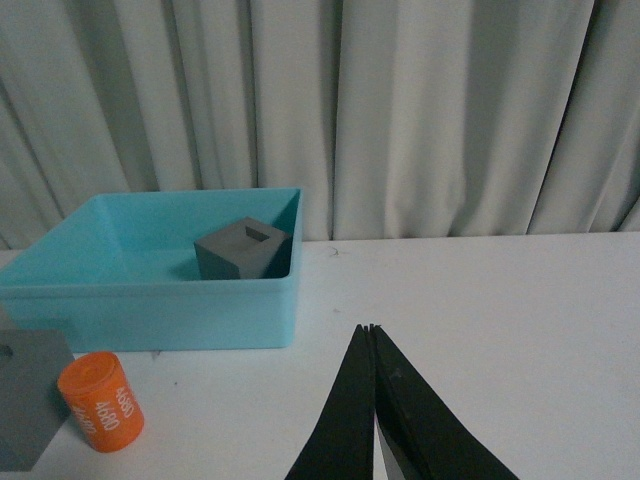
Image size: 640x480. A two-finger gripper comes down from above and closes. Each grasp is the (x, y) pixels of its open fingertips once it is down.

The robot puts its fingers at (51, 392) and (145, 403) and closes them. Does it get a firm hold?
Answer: Yes

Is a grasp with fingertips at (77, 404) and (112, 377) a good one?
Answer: No

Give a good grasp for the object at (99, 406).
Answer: [[56, 418], [138, 373]]

